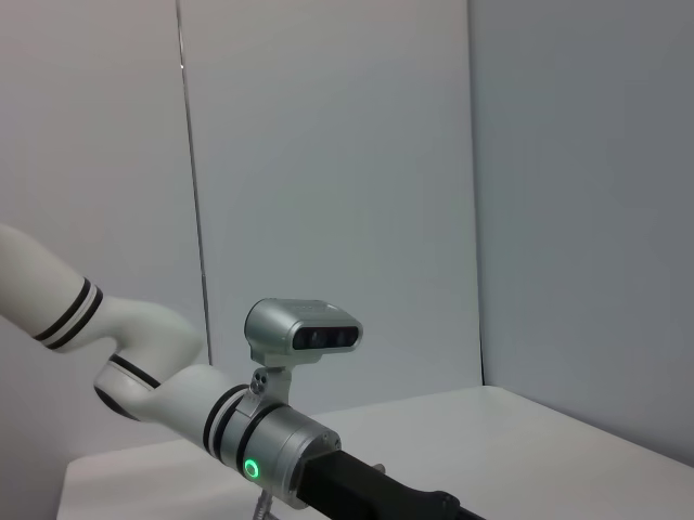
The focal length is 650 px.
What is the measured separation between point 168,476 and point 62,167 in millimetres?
364

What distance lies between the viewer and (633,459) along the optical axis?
0.686 metres

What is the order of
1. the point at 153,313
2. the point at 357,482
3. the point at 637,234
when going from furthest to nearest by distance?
the point at 637,234
the point at 153,313
the point at 357,482

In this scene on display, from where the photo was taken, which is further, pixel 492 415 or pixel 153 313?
pixel 492 415

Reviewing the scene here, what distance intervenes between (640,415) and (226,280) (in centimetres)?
51.0

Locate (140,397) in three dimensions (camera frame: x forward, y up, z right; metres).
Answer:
(0.517, -0.106, -0.167)

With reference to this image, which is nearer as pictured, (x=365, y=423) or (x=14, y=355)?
(x=14, y=355)

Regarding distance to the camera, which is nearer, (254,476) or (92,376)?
(254,476)

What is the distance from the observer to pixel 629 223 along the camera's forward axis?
0.712m

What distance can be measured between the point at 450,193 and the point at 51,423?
0.593 m

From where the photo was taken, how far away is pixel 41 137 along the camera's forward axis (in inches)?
29.05

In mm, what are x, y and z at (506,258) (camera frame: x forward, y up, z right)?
(913, 4, 212)

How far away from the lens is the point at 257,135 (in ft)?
2.713

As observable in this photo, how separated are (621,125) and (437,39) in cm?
31.0

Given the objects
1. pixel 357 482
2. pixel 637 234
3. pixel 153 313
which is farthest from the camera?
pixel 637 234

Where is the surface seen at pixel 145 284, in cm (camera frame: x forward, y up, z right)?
(79.6, -2.8, -25.2)

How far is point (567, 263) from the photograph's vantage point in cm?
80.6

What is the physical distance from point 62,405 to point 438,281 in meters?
0.515

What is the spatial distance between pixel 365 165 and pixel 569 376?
379 mm

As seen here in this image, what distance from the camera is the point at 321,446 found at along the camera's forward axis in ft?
1.529

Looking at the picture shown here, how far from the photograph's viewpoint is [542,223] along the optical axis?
836mm

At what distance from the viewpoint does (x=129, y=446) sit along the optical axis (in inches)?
31.95

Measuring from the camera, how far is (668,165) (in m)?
0.659
